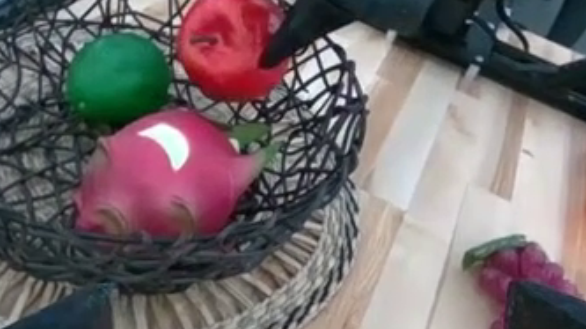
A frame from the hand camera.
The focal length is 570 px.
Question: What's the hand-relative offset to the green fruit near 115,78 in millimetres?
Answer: The gripper-frame move from the fingertips to the green fruit near 115,78 is 116 mm to the left, 4 mm up and 331 mm forward.

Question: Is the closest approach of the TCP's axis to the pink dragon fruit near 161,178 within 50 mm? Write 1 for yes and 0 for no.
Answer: 0

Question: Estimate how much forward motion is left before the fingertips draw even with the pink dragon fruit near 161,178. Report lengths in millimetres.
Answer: Measured along the approach axis, the fingertips are short of the pink dragon fruit near 161,178 by 204 mm.

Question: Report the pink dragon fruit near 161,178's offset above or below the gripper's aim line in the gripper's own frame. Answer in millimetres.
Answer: The gripper's vertical error to the pink dragon fruit near 161,178, expressed in its own frame, is 35 mm down.

